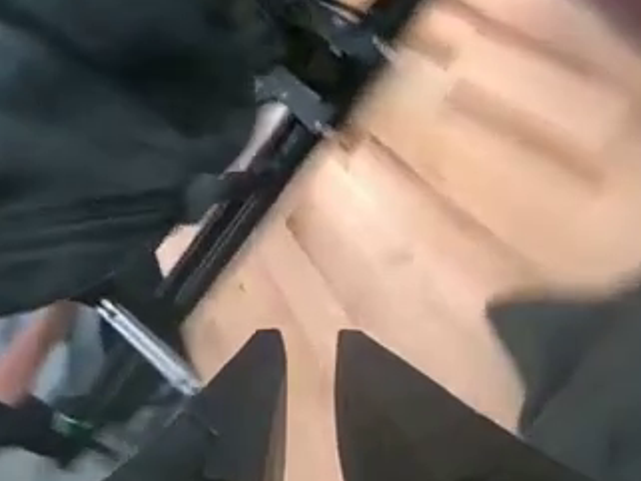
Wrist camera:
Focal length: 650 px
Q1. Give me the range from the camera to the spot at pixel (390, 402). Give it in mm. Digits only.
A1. 79

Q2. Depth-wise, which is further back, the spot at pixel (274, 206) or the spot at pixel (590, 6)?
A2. spot at pixel (274, 206)

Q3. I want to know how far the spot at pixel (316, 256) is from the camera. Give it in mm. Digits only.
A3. 674

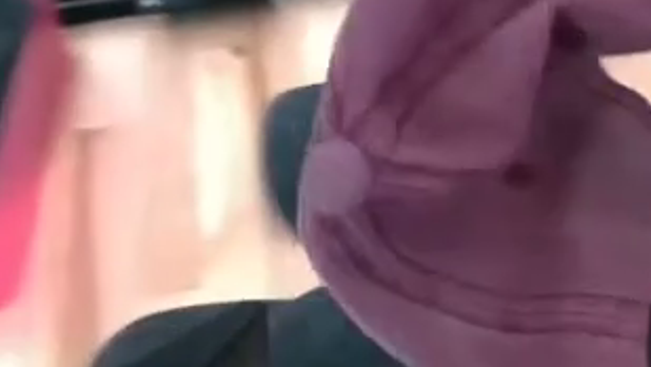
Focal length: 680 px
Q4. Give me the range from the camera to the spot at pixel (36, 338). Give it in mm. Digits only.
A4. 461

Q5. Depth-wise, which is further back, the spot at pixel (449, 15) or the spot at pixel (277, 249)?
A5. spot at pixel (277, 249)

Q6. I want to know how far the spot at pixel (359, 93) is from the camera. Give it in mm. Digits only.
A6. 159

